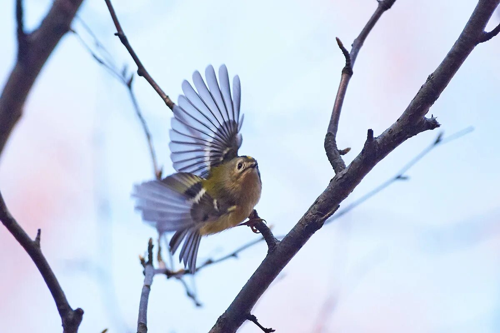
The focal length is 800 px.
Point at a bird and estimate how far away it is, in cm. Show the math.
Pixel: (203, 167)
Edges: (185, 268), (222, 65)
Size in pixels = √((222 − 185)² + (268 − 65)²) = 206 px
Real size ≈ 9.0 cm
Distance from the camera = focal length × real size / size in pixels = 800 × 9.0 / 206 = 35.0 cm
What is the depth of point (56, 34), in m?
0.222
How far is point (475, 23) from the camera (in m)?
0.245
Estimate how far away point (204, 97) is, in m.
0.347
